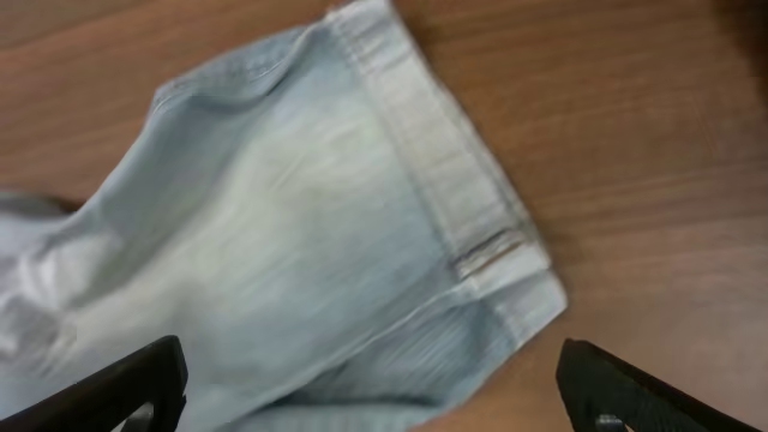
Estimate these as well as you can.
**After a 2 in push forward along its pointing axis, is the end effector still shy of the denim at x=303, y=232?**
yes

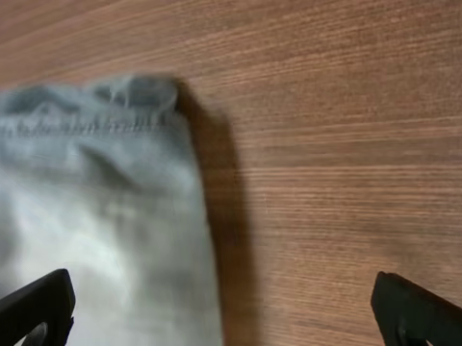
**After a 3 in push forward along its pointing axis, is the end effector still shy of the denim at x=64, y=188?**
yes

